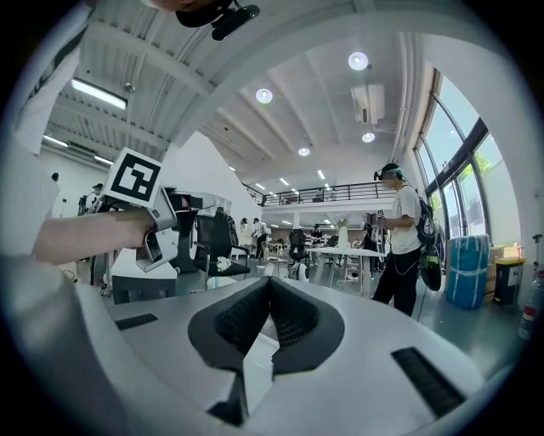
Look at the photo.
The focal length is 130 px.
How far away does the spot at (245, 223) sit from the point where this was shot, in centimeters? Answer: 453.6
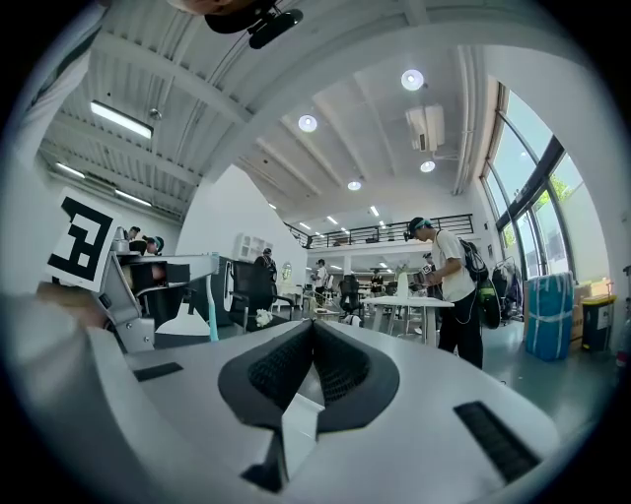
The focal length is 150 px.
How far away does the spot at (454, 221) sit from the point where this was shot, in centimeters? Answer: 401.3
